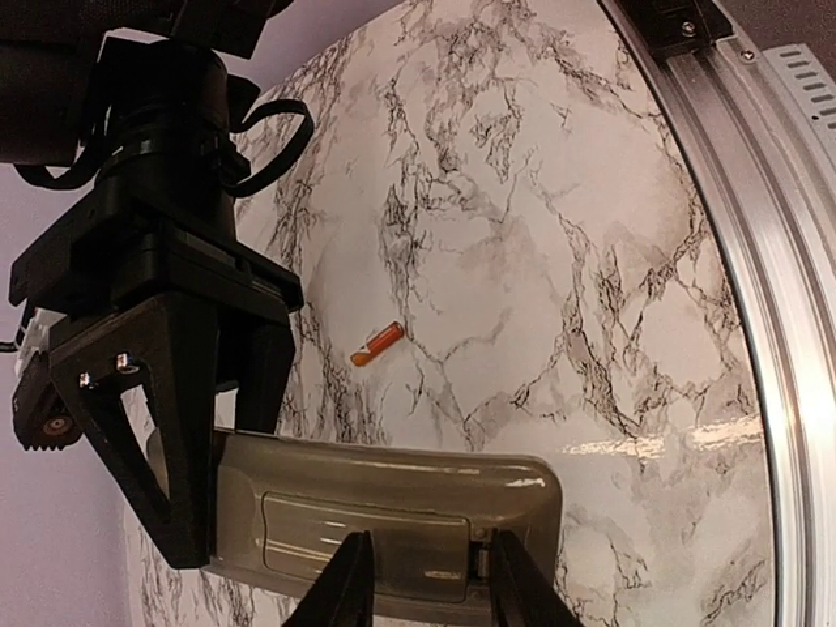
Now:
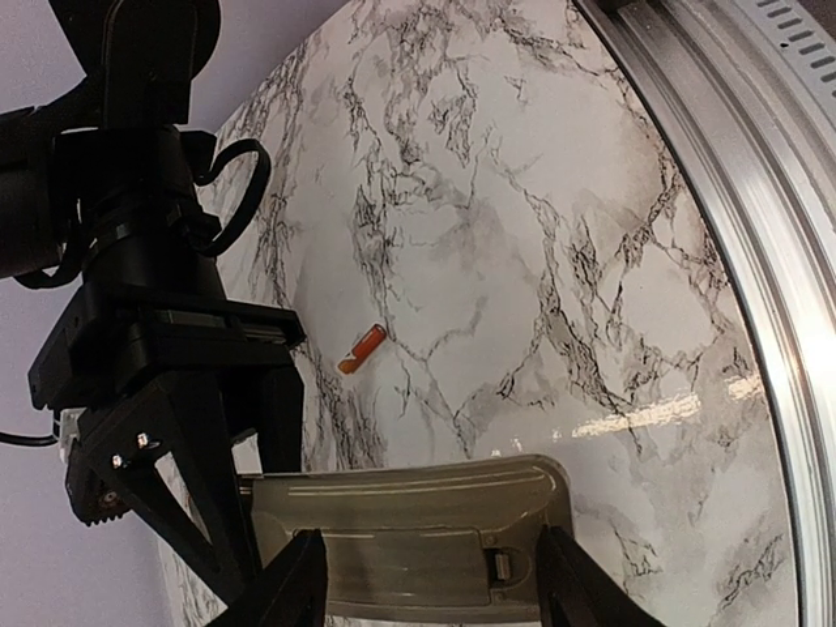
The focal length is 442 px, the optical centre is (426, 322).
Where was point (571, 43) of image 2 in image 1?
[619, 83]
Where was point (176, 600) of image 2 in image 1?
[136, 574]
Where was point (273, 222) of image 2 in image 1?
[295, 208]
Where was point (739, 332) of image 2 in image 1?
[745, 371]
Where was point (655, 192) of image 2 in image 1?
[682, 234]
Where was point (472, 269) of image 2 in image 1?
[499, 281]
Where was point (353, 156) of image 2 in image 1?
[388, 155]
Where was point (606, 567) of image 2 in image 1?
[598, 578]
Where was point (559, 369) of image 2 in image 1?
[575, 386]
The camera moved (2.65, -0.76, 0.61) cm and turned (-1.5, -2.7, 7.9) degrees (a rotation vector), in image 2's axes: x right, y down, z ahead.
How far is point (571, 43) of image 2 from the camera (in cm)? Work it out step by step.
Match in image 1: (619, 83)
Lens distortion: too large to triangulate
Estimated depth ≈ 24.3 cm
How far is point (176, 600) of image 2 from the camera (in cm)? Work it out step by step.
Match in image 1: (136, 574)
Lens distortion: too large to triangulate
Estimated depth ≈ 46.0 cm
